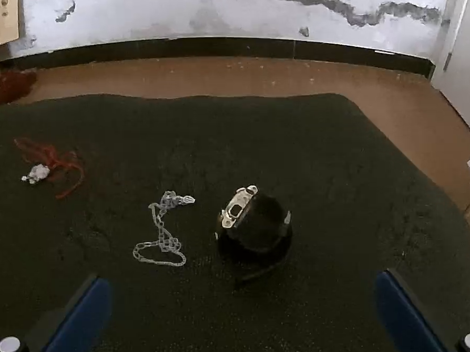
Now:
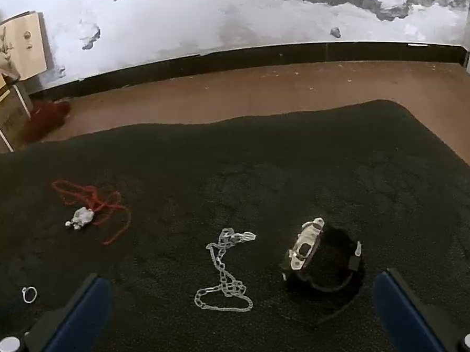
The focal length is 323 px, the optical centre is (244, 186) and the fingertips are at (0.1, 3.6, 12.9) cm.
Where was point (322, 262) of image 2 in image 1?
[254, 228]
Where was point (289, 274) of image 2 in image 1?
[221, 234]
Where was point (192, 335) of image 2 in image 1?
[128, 285]
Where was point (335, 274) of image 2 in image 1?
[265, 240]
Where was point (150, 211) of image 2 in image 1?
[104, 173]
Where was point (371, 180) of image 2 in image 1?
[311, 163]
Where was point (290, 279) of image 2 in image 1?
[222, 239]
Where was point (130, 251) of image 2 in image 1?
[81, 207]
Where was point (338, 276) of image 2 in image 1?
[267, 241]
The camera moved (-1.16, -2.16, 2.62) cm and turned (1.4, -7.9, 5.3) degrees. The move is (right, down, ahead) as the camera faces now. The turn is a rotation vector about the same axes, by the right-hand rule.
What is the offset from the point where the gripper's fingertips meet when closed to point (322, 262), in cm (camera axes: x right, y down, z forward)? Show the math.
In image 1: (254, 228)
Lens distortion: too large to triangulate
Estimated depth ~ 25.9 cm
Right of the camera ~ 6.5 cm
Down from the camera ~ 6.4 cm
Offset = (right, down, depth) - fingertips = (6.5, 6.4, 25.9) - (0.1, 3.6, 12.9) = (6.4, 2.8, 13.0) cm
Between the fingers? no
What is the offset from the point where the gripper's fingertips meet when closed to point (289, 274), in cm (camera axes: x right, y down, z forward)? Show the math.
In image 1: (221, 234)
Lens distortion: too large to triangulate
Estimated depth ~ 23.6 cm
Right of the camera ~ 3.4 cm
Down from the camera ~ 6.7 cm
Offset = (right, down, depth) - fingertips = (3.4, 6.7, 23.6) - (0.1, 3.6, 12.9) = (3.3, 3.1, 10.7) cm
Between the fingers? no
